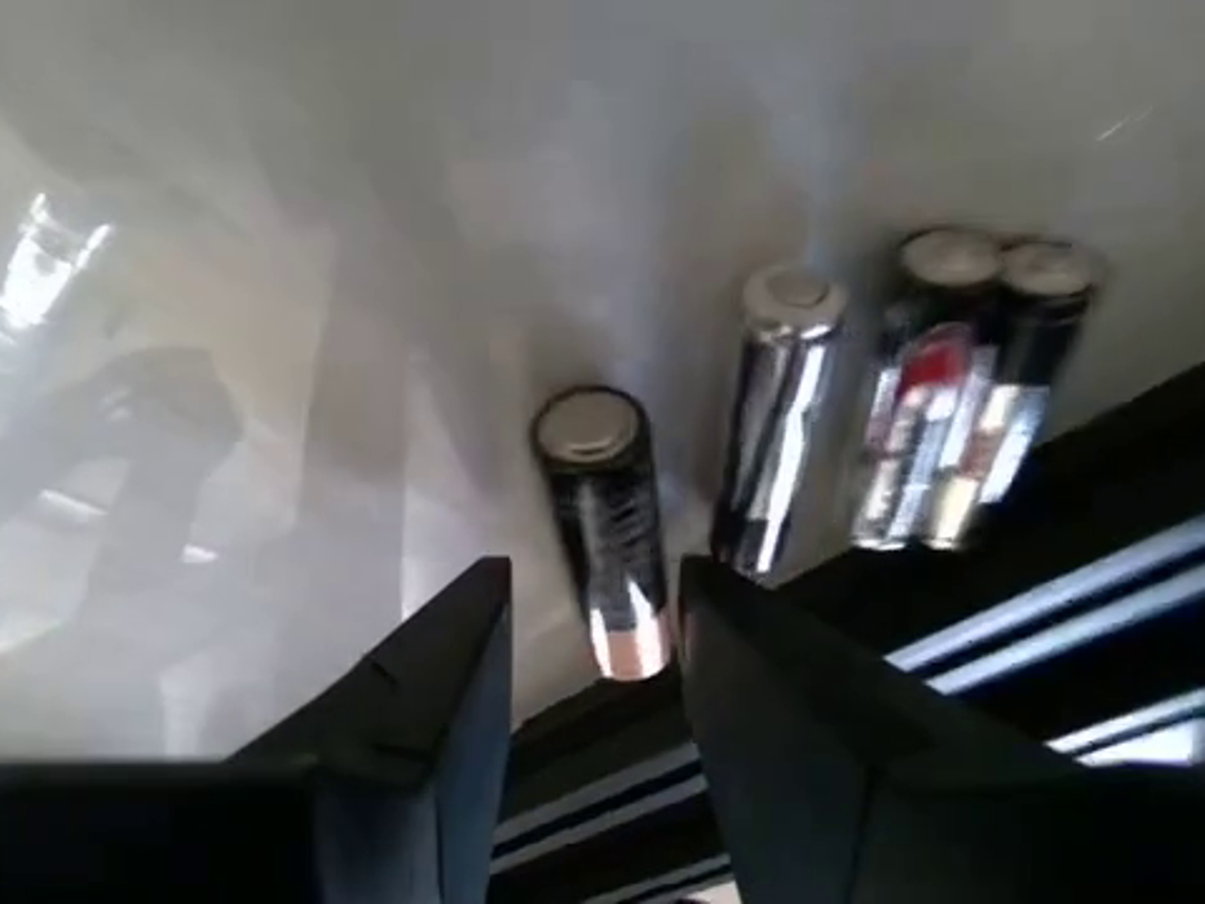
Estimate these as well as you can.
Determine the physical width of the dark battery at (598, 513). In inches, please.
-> 0.5 in
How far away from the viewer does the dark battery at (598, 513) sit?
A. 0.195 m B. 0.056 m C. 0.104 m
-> C
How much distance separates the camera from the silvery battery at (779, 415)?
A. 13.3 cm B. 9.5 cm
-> B
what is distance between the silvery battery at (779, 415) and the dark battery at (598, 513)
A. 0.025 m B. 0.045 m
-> A
